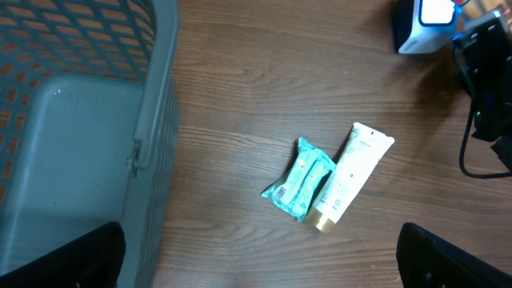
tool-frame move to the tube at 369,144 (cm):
19.8 to the right, 13.0 down and 34.4 forward
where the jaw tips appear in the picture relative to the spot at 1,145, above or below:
below
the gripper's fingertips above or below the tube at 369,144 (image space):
below
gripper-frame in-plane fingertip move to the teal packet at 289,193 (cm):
5.4 to the right and 19.6 down
